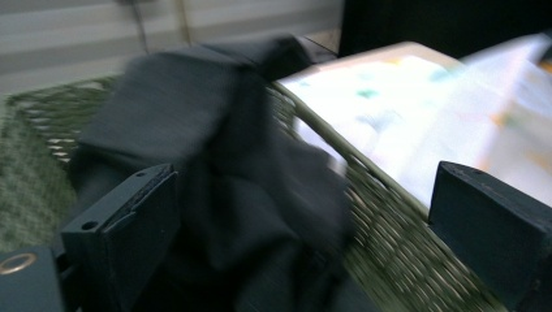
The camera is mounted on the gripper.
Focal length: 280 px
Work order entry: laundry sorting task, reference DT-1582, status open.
<question>I need the actual distance from the spot at pixel [246, 273] to the basket located at [391, 225], not the on-screen one. Report lengths in centimetres. Digits only.</question>
<answer>13.2</answer>
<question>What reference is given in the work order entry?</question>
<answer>The work order's reference is DT-1582.</answer>
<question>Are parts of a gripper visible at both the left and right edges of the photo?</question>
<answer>Yes, on both sides.</answer>
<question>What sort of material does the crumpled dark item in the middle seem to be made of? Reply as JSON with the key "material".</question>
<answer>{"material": "fabric"}</answer>
<question>Depth reading at the basket located at [391, 225] (centimetres)? Digits only.</question>
<answer>23.1</answer>
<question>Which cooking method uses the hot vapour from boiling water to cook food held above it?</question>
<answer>Steaming</answer>
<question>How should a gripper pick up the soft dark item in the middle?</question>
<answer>Pinch a raised fold firmly and lift it slowly so it doesn't snag on anything.</answer>
